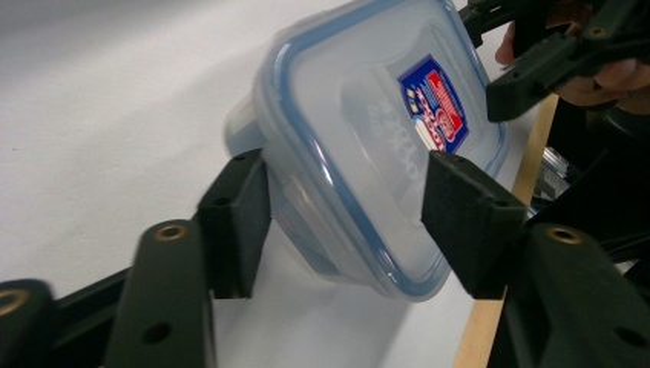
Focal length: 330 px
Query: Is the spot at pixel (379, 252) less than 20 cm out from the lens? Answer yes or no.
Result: Yes.
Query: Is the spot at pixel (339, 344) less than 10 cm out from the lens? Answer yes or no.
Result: No.
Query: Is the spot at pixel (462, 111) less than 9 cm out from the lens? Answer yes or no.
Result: No.
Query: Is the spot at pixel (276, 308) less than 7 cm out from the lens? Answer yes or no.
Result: No.
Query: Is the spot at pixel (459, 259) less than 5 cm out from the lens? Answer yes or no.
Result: No.
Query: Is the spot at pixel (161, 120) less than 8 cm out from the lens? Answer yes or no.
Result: No.
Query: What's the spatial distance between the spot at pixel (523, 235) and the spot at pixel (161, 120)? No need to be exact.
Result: 14 cm.
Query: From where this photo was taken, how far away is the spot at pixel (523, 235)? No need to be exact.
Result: 8 cm.
